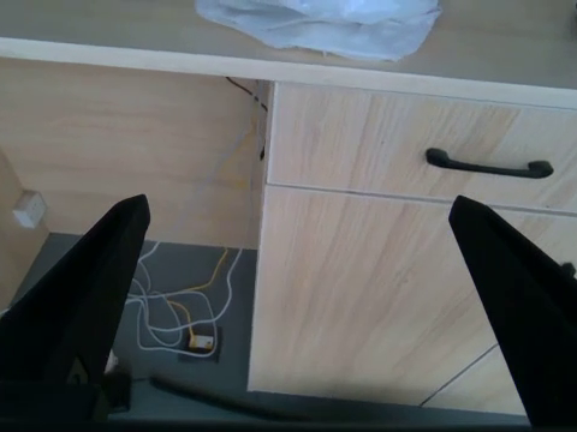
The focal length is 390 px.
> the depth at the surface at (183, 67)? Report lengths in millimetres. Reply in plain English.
Around 339 millimeters.
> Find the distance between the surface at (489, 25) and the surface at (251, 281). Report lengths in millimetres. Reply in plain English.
Straight line: 935 millimeters.
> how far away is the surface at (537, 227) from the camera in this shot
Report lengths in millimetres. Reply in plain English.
Around 463 millimeters.
